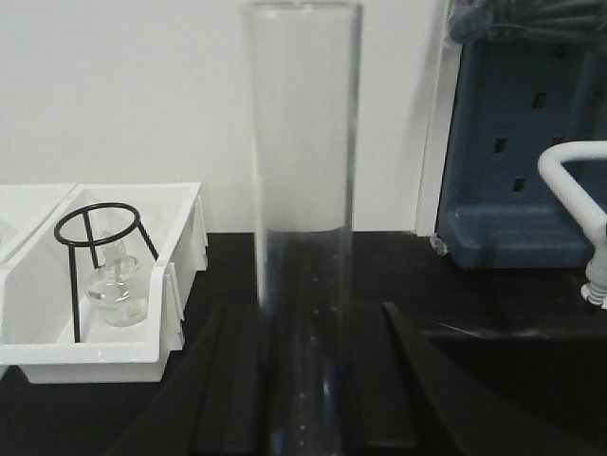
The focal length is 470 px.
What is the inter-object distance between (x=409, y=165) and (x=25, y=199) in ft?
1.63

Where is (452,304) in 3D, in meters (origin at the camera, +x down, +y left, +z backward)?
(0.104, -0.174, -0.549)

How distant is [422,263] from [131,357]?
37.0 centimetres

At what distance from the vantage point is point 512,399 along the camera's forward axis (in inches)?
17.52

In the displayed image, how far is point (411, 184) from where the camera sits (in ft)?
2.13

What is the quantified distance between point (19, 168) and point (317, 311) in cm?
68.9

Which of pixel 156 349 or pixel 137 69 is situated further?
pixel 137 69

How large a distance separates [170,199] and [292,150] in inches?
20.83

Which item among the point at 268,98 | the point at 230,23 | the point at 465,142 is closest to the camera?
the point at 268,98

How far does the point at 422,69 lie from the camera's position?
57.0 centimetres

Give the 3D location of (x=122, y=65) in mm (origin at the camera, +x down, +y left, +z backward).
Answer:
(-183, 219, -577)

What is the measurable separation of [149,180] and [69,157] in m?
0.11

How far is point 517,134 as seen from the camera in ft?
1.90

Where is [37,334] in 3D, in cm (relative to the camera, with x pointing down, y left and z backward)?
(11.9, 26.3, -47.1)

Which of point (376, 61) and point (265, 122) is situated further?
point (376, 61)

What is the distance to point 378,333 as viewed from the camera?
9.8cm

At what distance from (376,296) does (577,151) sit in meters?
0.26

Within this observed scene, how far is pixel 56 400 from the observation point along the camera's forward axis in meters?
0.45

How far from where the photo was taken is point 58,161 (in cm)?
64.5

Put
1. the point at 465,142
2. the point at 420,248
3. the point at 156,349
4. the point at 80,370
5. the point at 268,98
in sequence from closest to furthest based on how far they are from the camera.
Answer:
the point at 268,98, the point at 156,349, the point at 80,370, the point at 465,142, the point at 420,248

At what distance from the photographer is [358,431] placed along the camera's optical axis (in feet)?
0.25

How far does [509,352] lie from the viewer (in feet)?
1.60

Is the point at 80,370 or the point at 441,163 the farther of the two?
the point at 441,163
